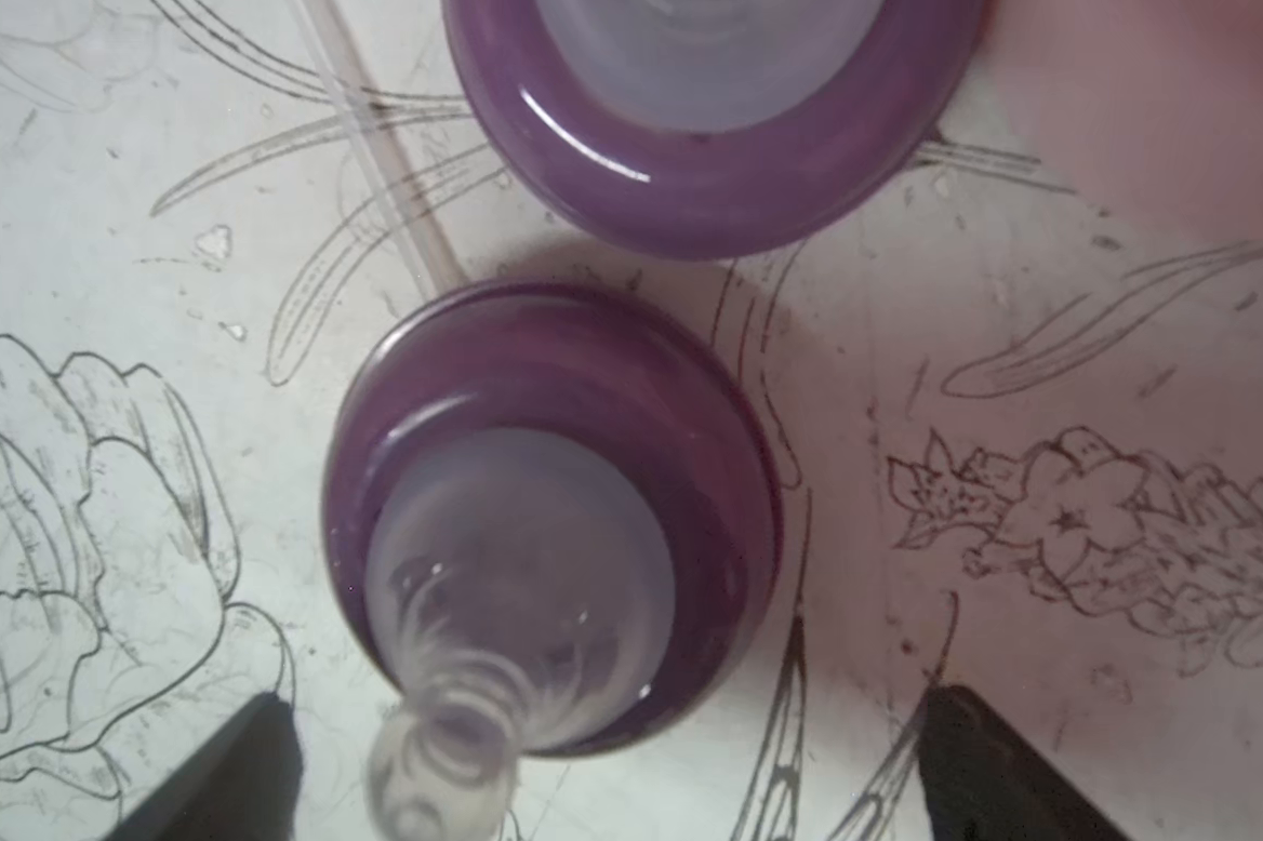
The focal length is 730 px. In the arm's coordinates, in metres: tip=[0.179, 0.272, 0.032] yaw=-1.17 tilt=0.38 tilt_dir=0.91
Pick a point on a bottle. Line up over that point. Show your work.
Bottle: at (809, 21)
Spot straight below the gripper: (613, 729)
Gap right in the image ≈ 0.021 m
Gap up in the image ≈ 0.081 m
Image right, in the arm's axes = (cos(yaw), sin(yaw)) = (cos(-1.17), sin(-1.17)) = (0.390, -0.921)
Image up, in the arm's axes = (-sin(yaw), cos(yaw)) = (0.921, 0.390)
Move = gap right · image right + gap up · image up = 0.021 · (0.390, -0.921) + 0.081 · (0.921, 0.390) = (0.083, 0.012) m
Target = tip + move = (0.179, 0.272) + (0.083, 0.012) = (0.262, 0.284) m
Distance to move = √(0.083² + 0.012²) = 0.084 m
Lined up before the move (within 0.02 m)? 0.084 ≥ 0.02, so no
